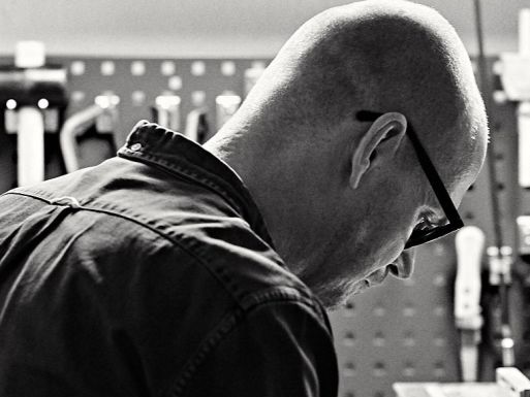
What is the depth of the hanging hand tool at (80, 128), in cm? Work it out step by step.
Edge pixels: (117, 96), (67, 172)
Physical span parallel to the image plane ≈ 18.3 cm
Apparent span = sqrt((117 - 67)^2 + (172 - 96)^2) = 91 px
Focal length ≈ 1380 px
Depth = focal length * physical span / apparent span = 1380 * 18.3 / 91 = 277.5 cm
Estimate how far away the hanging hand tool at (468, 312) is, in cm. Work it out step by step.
Edge pixels: (469, 224), (466, 382)
Physical span parallel to the image plane ≈ 31.4 cm
Apparent span = sqrt((469 - 466)^2 + (382 - 224)^2) = 158 px
Depth = focal length * physical span / apparent span = 1380 * 31.4 / 158 = 274.3 cm
